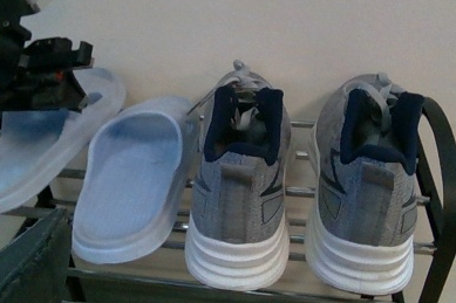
- Is the slipper at pixel (142, 151) still farther away than 200 millimetres along the line the tool tip is pointing? Yes or no?
- yes
